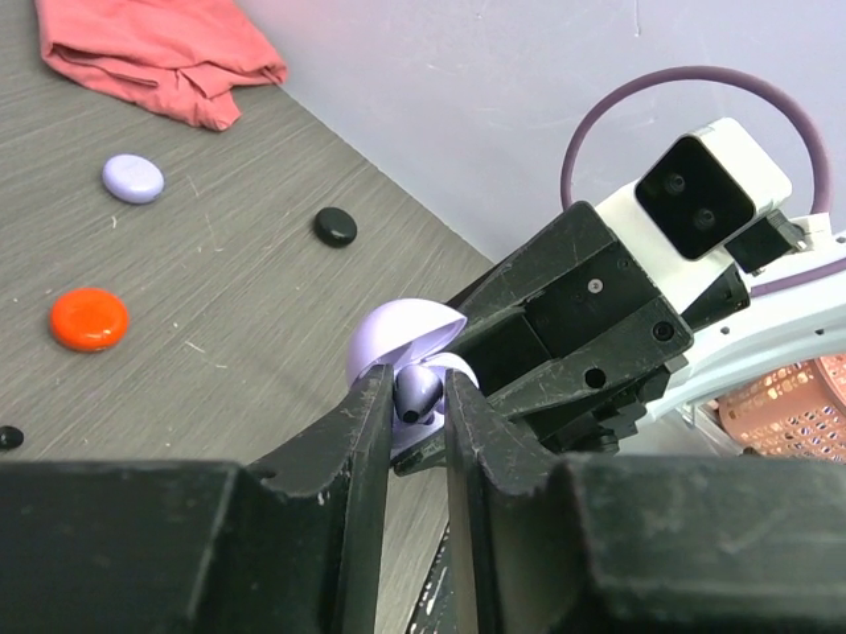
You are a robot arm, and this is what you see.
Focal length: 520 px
Tell me if the black case would slide into a 3.5 cm opening without touching the sides.
no
which one is more distant the black case or the lilac earbud
the black case
